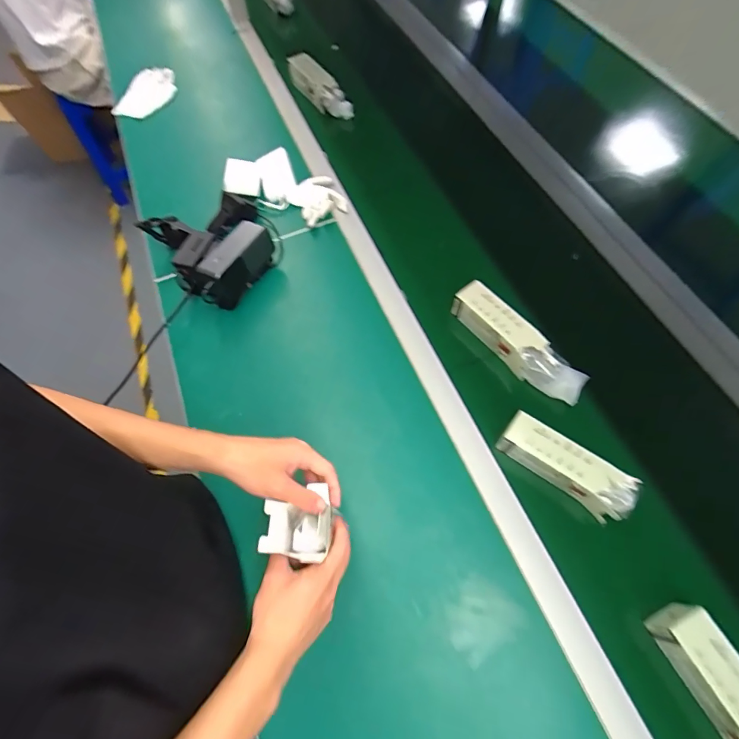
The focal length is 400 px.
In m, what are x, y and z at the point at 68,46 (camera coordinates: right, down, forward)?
(-1.030, -1.103, 1.359)

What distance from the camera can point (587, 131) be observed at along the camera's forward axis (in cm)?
112.9

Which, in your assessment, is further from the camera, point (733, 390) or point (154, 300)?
point (154, 300)

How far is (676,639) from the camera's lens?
41.9 cm

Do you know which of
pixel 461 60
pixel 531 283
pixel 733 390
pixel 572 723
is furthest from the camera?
pixel 461 60

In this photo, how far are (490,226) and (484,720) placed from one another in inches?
32.34

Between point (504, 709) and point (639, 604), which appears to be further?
point (639, 604)

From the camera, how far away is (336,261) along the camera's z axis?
728 mm

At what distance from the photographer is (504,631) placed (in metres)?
0.462

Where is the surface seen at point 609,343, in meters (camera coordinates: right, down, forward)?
(0.388, -0.043, 0.644)

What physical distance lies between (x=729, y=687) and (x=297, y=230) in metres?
0.846

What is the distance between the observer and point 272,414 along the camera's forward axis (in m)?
0.610

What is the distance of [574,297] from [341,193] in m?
0.470

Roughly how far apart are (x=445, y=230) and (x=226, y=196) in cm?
42.9

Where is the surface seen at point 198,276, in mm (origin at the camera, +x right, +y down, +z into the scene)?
(-268, -146, 623)

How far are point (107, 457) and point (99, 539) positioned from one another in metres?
0.076

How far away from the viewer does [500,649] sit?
1.488 feet

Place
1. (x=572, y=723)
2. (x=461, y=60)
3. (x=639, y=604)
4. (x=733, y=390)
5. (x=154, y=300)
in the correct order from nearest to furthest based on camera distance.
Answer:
(x=572, y=723)
(x=639, y=604)
(x=733, y=390)
(x=461, y=60)
(x=154, y=300)

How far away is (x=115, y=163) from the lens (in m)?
1.774

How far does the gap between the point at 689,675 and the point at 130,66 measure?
7.224 ft

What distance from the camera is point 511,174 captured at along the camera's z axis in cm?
76.6

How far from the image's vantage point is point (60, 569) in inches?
9.02

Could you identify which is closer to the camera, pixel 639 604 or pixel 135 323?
pixel 639 604
